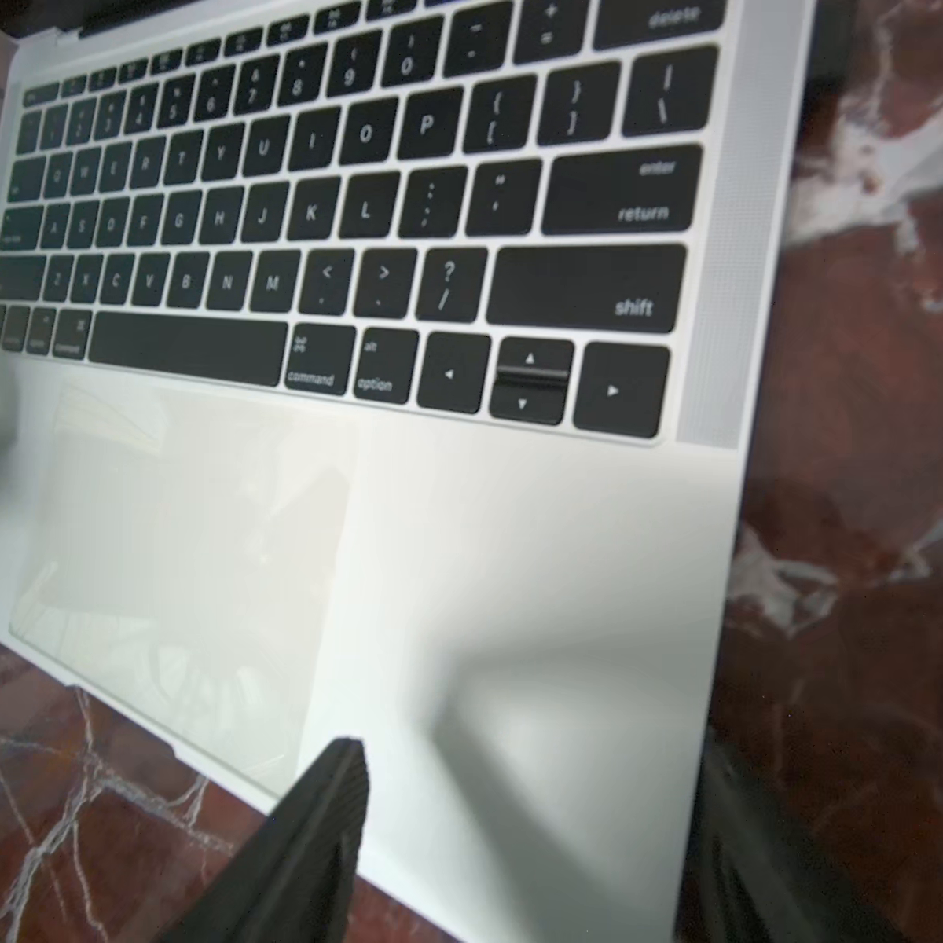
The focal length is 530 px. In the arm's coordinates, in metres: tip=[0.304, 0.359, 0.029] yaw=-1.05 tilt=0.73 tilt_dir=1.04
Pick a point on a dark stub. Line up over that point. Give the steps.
Dark stub: at (832, 59)
Going straight down, the gripper lands at: (540, 753)
Offset right in the image ≈ 0.056 m
Offset up in the image ≈ 0.116 m
Image right, in the arm's axes = (cos(yaw), sin(yaw)) = (cos(-1.05), sin(-1.05)) = (0.498, -0.867)
Image up, in the arm's axes = (-sin(yaw), cos(yaw)) = (0.867, 0.498)
Move = offset right × image right + offset up × image up = 0.056 × (0.498, -0.867) + 0.116 × (0.867, 0.498) = (0.128, 0.009) m
New position = tip + move = (0.304, 0.359) + (0.128, 0.009) = (0.432, 0.368) m
Length of the move = √(0.128² + 0.009²) = 0.128 m
Lined up already (within 0.02 m)? 0.128 ≥ 0.02, so no
